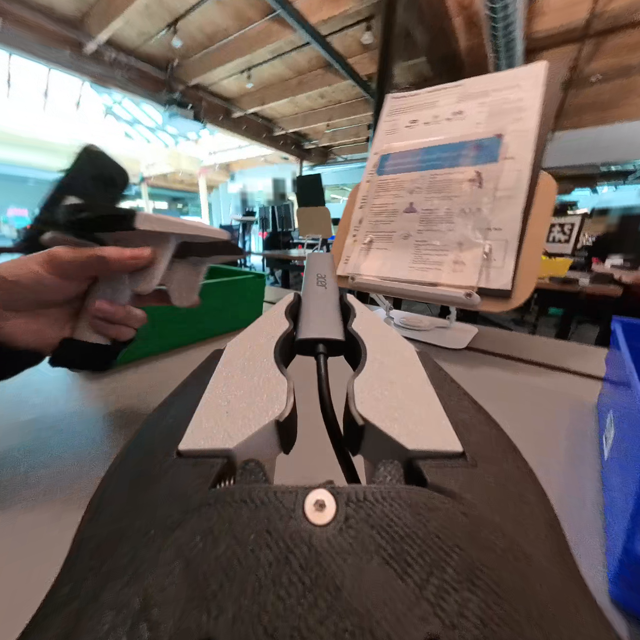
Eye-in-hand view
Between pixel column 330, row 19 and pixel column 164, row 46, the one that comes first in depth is pixel column 330, row 19.
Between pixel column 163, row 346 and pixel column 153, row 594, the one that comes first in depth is pixel column 153, row 594.
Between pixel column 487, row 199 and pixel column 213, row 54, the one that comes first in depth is pixel column 487, row 199.
